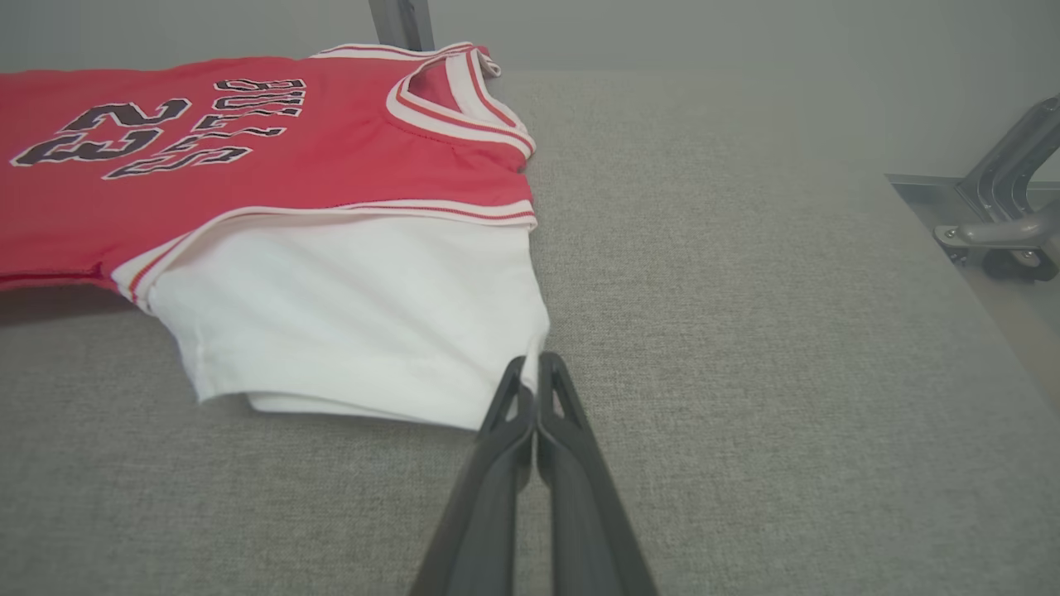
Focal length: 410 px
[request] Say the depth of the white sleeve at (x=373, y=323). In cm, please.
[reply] 13.2 centimetres
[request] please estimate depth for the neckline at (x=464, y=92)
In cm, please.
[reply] 23.9 centimetres
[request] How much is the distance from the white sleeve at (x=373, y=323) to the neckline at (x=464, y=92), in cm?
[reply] 16.8 centimetres
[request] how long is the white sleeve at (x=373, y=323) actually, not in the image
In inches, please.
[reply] 5.1 inches
